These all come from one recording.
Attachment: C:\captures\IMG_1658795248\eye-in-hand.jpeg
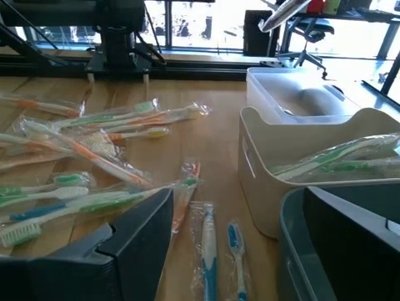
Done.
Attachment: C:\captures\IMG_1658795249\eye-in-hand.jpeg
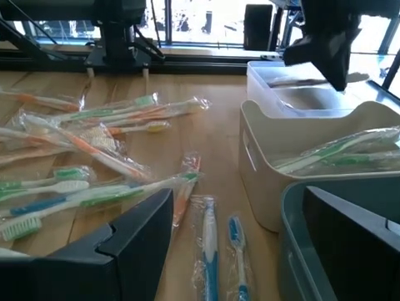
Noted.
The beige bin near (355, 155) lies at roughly 29 centimeters from the camera.
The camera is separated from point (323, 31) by 32 centimeters.
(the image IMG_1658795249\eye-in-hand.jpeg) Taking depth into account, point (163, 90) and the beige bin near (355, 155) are 35 centimeters apart.
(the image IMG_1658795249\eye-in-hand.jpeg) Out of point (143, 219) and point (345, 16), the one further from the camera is point (345, 16).
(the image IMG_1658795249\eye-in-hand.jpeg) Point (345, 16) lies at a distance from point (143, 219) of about 35 centimeters.
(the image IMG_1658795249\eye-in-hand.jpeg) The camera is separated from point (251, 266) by 23 centimeters.
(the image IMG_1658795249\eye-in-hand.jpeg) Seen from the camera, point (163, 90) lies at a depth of 51 centimeters.
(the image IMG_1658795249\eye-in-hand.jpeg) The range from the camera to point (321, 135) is 35 centimeters.
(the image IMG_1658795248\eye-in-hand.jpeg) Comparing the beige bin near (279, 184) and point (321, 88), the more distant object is point (321, 88).
